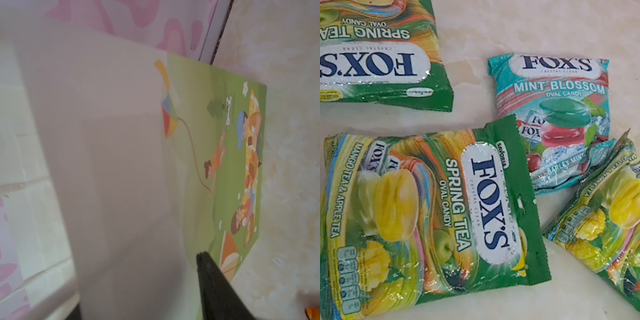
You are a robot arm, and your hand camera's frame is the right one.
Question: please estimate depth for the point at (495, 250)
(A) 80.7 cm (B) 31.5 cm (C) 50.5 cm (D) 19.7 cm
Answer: B

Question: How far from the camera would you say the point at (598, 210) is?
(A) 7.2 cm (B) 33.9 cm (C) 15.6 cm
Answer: B

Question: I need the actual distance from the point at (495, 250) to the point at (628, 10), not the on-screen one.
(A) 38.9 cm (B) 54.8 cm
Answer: A

